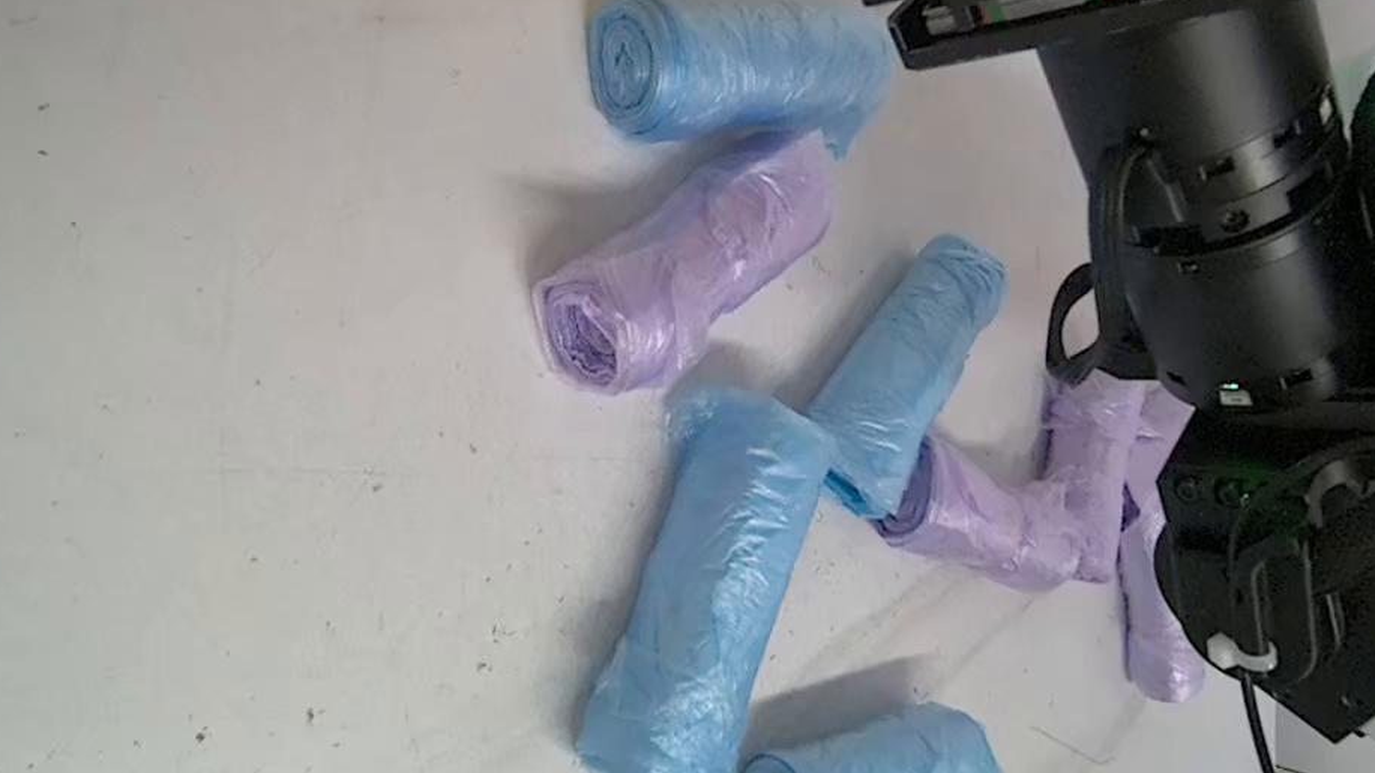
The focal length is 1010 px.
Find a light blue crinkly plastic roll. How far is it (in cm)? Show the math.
Location: (901, 366)
Endpoints: (852, 346), (948, 395)
Size in the image = √((948 − 852)² + (395 − 346)²) = 108 px
Real size ≈ 3.9 cm
Depth = focal length × real size ÷ size in the image = 1010 × 3.9 ÷ 108 = 36.5 cm
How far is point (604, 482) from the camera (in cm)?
29.8
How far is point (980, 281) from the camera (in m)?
0.39
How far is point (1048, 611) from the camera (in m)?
0.48
